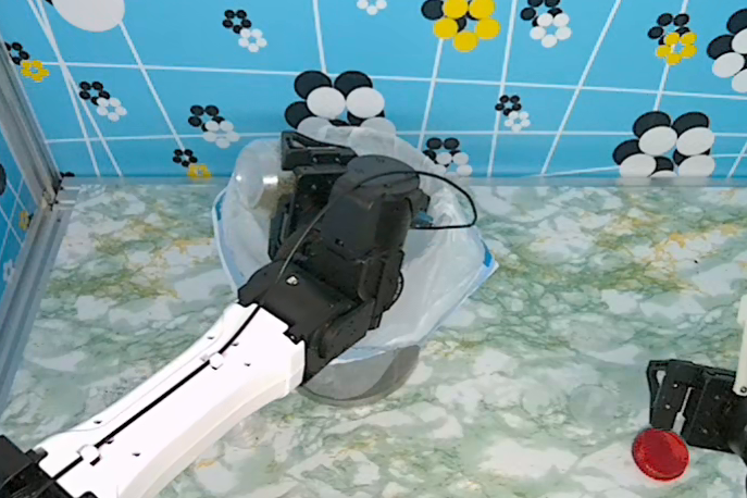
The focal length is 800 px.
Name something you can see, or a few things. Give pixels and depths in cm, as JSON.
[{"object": "red jar lid", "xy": [663, 456], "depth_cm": 92.9}]
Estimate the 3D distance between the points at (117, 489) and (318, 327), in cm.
17.1
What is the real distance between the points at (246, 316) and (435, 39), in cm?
65.1
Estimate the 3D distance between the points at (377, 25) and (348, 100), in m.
0.13
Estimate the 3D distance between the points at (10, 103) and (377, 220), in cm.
76.5
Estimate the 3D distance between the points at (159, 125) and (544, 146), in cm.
58.4
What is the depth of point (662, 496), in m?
0.92
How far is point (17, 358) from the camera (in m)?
1.05
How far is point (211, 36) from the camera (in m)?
1.08
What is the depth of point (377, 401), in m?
0.99
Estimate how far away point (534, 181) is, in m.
1.27
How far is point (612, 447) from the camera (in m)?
0.96
